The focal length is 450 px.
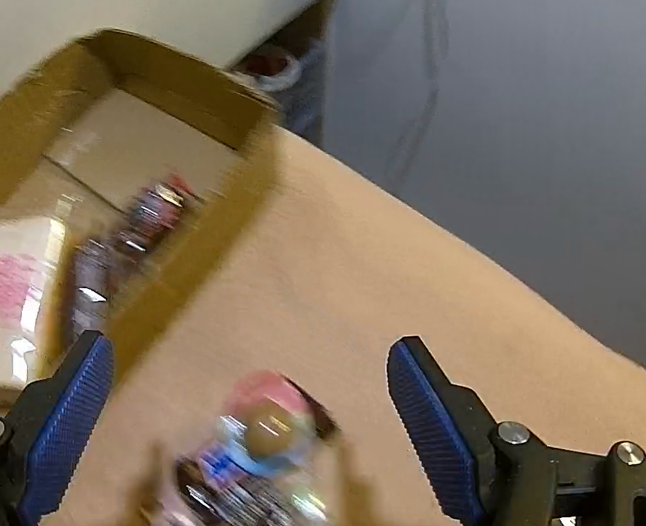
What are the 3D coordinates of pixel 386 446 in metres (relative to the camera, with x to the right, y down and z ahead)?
(0.035, 0.094, 0.216)

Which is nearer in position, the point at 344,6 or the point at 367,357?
the point at 367,357

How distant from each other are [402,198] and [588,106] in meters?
0.484

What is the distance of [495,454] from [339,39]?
74.5 cm

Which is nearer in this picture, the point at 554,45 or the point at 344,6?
the point at 554,45

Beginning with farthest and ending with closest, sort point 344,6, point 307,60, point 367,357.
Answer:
point 307,60, point 344,6, point 367,357

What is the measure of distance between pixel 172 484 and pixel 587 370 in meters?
0.243

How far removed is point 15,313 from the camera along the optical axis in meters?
0.186

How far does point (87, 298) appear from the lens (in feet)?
0.657

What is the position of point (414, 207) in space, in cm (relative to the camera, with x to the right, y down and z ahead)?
(19.5, -11.4, 93.6)

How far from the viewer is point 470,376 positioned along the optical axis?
0.232m

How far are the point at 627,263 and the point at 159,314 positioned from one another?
73.9cm

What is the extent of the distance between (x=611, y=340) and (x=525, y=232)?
33.5 cm

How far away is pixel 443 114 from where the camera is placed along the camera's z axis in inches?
27.13

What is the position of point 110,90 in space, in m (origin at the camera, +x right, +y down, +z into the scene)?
(-0.158, -0.130, 0.294)

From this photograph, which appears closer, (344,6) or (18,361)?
(18,361)

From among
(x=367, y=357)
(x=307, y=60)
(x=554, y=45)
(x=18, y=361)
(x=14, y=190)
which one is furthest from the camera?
(x=307, y=60)

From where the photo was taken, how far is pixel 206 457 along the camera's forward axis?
19.3 cm

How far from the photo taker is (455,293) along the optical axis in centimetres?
25.2

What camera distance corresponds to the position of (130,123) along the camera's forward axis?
11.21 inches

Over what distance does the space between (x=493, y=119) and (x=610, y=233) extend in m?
0.272

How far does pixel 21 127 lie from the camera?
0.802 feet

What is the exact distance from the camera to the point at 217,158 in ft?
0.909
